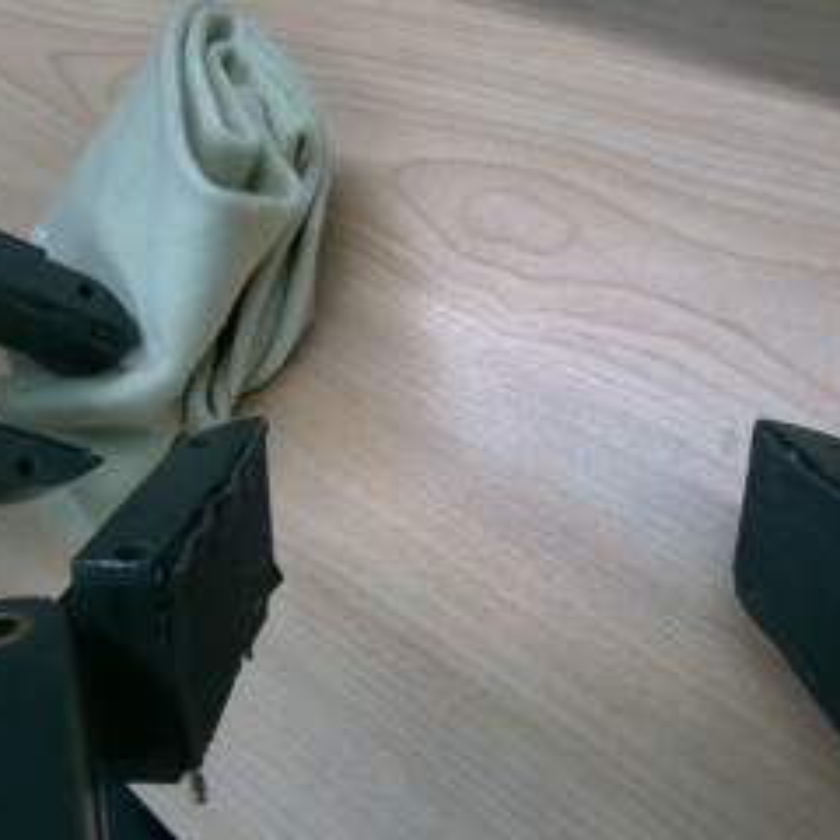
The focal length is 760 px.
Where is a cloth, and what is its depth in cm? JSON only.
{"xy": [187, 211], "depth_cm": 11.4}
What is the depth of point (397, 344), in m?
0.152
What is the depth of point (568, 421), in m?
0.135
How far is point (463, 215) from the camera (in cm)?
15.6
